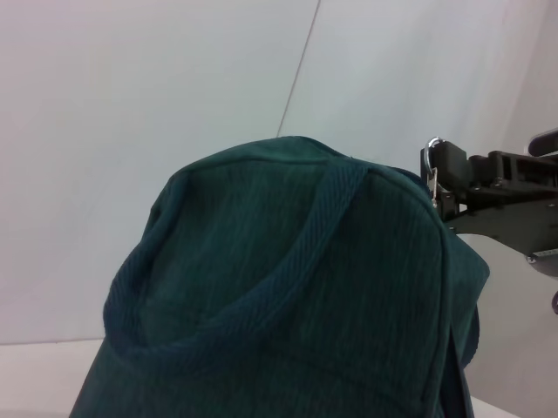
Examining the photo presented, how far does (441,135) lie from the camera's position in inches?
45.09

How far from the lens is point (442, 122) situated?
112.5 cm

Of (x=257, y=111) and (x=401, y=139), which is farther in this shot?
(x=401, y=139)

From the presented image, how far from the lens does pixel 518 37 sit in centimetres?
140.7

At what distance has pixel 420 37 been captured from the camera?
0.92m

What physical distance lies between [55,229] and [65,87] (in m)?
0.12

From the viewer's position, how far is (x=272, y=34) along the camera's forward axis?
1.974ft

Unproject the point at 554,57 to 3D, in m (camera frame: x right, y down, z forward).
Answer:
(0.833, -0.457, 1.588)

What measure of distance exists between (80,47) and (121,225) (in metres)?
0.17

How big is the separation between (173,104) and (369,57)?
1.272 ft

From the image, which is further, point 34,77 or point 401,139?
point 401,139

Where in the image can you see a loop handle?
[288,262]

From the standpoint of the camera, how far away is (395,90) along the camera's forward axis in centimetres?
89.6

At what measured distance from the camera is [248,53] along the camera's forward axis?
0.58m

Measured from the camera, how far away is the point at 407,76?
0.92m

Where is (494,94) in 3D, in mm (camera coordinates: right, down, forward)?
(569, -302, 1380)

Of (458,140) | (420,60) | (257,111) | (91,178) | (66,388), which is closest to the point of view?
(66,388)

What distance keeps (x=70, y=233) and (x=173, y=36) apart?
202mm
